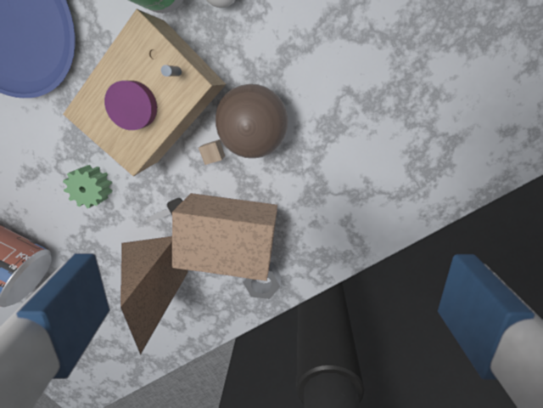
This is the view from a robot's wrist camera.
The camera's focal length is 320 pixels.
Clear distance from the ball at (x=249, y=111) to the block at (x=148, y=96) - 1.0 centimetres
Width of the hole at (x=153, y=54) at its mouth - 0.8 centimetres
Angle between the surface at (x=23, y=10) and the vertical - 90°
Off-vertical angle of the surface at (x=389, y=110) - 90°
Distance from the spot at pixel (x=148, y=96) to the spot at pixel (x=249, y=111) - 8.3 centimetres
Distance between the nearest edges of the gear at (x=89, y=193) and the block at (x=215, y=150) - 11.7 centimetres
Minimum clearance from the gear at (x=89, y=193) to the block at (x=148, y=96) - 5.2 centimetres
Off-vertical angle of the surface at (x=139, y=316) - 0°
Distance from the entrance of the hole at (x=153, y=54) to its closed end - 0.3 centimetres
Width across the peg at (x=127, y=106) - 4.0 centimetres
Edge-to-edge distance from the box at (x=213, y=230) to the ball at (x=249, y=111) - 5.7 centimetres
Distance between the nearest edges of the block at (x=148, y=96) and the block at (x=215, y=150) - 2.3 centimetres
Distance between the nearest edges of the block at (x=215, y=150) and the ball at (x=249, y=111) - 1.4 centimetres
